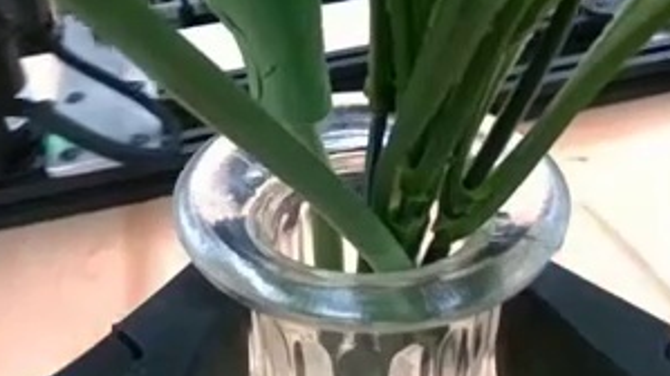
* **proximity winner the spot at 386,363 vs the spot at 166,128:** The spot at 386,363
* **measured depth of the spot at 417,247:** 3.6 in
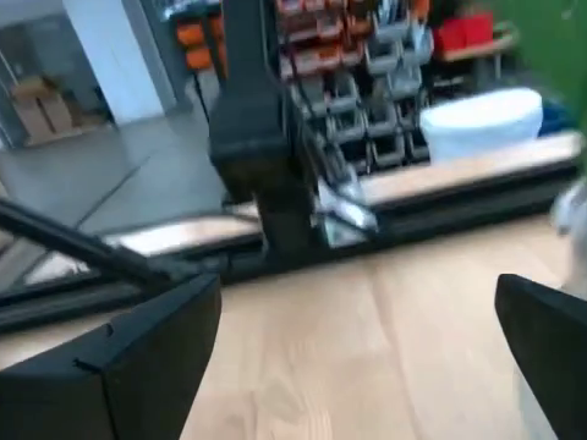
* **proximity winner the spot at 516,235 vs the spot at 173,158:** The spot at 516,235
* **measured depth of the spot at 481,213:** 14.1 in
